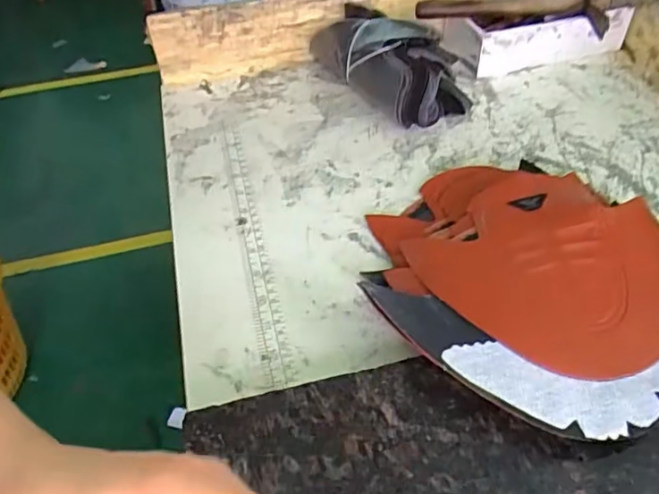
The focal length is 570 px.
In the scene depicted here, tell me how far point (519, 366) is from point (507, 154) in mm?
271

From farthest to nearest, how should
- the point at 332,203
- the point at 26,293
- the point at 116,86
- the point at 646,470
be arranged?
1. the point at 116,86
2. the point at 26,293
3. the point at 332,203
4. the point at 646,470

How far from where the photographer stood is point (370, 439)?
0.333 meters

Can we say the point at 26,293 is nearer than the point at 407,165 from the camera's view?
No

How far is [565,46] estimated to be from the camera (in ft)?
2.094

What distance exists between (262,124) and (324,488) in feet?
1.302

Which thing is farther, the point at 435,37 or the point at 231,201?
the point at 435,37

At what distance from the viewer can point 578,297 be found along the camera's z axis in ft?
1.212

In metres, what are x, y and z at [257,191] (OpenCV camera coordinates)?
(-0.067, -0.052, 0.527)

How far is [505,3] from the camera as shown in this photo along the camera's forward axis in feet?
2.015

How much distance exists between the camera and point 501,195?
45.5 centimetres

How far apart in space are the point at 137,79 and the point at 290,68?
1607 mm

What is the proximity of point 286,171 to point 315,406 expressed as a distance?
0.257 m

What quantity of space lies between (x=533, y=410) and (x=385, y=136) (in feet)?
1.084

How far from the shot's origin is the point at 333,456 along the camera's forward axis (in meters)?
0.328

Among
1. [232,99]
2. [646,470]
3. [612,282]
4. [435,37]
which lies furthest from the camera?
[232,99]

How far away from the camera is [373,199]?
51.2cm

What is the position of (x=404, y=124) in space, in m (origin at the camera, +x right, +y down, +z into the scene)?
(0.076, -0.124, 0.575)

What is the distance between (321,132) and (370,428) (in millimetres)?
336

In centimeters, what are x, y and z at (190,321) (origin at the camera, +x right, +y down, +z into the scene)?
(-10.4, 5.5, 41.9)

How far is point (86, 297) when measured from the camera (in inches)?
60.41

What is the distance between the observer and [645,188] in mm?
502

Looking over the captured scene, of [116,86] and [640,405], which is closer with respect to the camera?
[640,405]
